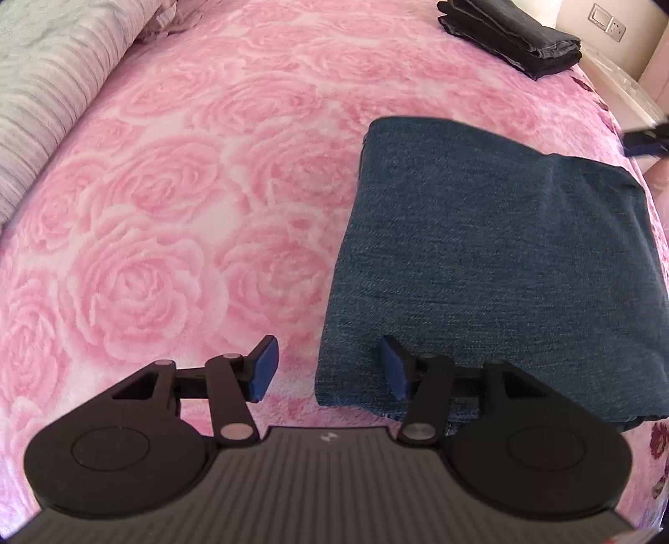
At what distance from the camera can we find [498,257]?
0.569 ft

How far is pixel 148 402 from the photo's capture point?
6.5 centimetres

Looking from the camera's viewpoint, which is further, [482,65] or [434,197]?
[482,65]

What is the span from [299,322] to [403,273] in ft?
0.23

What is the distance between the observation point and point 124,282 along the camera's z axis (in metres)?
0.19

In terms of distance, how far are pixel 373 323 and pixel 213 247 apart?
0.12 meters

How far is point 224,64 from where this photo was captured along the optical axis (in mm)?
334

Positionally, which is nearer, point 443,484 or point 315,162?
point 443,484

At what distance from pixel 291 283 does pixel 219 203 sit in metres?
0.09

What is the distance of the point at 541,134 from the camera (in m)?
0.29

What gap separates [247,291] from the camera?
0.652ft

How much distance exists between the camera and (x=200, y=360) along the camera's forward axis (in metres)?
0.18

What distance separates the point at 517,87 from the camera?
33.4 centimetres

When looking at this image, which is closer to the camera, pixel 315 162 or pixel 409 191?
pixel 409 191

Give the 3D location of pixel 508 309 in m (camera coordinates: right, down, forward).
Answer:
(0.107, 0.022, 0.161)

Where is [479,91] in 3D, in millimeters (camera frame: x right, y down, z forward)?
(200, -234, 320)

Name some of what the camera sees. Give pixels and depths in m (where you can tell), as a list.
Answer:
- folded blue denim garment [494, 268]: 0.172 m
- wall socket [606, 23]
- pink rose blanket [175, 234]: 0.212 m
- striped grey duvet [45, 92]

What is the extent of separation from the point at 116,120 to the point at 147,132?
0.07m
